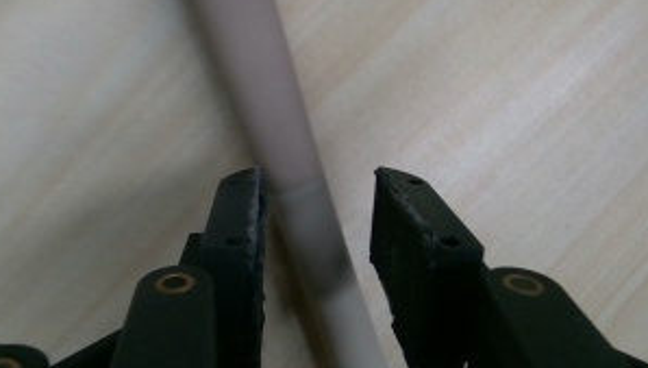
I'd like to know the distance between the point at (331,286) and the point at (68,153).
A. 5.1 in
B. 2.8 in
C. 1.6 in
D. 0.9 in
B
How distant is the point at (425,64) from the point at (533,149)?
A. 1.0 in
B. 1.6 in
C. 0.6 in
B
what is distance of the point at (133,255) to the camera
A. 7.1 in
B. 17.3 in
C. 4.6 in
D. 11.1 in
C
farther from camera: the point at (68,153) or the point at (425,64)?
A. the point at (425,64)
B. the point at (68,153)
A
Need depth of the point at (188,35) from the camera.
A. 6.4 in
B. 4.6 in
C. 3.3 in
B
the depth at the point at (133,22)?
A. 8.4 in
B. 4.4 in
B
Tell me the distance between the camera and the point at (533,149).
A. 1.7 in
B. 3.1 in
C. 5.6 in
C
